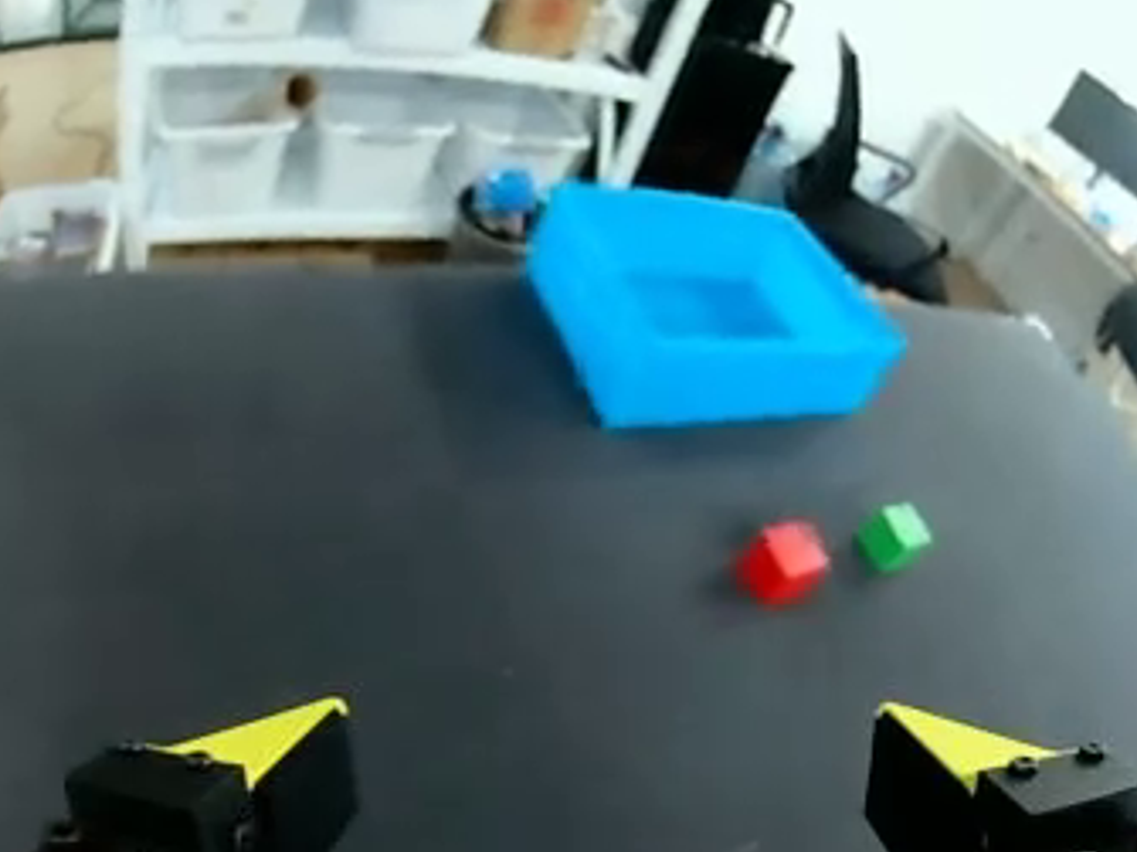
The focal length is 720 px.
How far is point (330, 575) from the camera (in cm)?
29.2
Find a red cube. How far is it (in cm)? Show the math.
Position in the image: (789, 561)
Opposite edges: (743, 582), (819, 544)
Apparent size = sqrt((819 - 743)^2 + (582 - 544)^2) = 85 px
Actual size: about 4.5 cm
Distance from the camera = focal length * actual size / apparent size = 720 * 4.5 / 85 = 38.1 cm
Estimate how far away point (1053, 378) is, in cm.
76.2
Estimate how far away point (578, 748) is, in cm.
28.1
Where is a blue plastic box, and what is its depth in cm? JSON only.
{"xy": [697, 307], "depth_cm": 54.3}
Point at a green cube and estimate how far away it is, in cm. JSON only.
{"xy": [894, 538], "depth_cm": 41.0}
